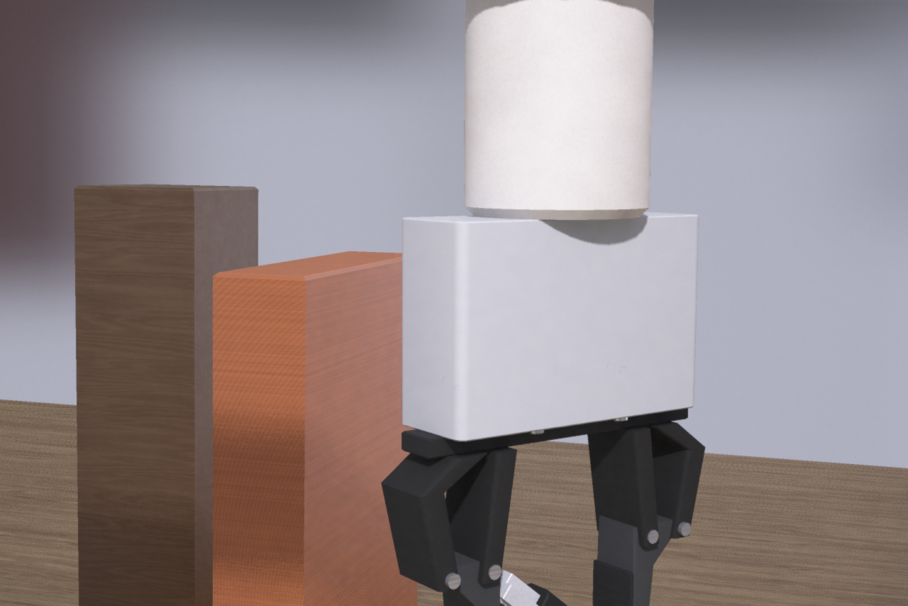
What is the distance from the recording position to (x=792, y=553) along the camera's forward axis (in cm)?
334.2

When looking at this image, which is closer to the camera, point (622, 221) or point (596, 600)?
point (622, 221)

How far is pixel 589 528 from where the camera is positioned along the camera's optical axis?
11.630 feet

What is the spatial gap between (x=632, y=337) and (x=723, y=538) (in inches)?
125.44

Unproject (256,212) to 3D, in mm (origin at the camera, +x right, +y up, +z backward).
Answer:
(-288, 132, -1931)

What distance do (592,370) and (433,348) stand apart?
0.173 feet

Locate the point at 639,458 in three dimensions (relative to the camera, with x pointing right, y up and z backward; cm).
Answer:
(5.9, -5.0, -42.5)

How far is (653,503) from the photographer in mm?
431

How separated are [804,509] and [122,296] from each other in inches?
100.09

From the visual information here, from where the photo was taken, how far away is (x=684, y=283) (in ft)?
1.393

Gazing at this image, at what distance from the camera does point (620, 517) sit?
0.438 meters

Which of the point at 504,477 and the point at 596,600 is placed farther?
the point at 596,600

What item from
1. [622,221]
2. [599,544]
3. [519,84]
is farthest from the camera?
[599,544]

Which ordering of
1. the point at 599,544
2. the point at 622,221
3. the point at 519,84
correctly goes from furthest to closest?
1. the point at 599,544
2. the point at 622,221
3. the point at 519,84

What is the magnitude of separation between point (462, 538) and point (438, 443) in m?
0.036

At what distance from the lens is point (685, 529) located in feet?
1.444

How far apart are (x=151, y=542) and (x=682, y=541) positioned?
1931 millimetres

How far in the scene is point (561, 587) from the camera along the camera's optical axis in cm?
303.8

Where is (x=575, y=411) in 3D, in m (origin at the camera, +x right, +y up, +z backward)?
(0.037, -0.033, -0.402)

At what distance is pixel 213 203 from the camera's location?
5.898ft

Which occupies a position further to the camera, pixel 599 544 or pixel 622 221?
pixel 599 544

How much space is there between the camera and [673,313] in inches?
16.65

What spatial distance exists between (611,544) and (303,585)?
90.9 centimetres
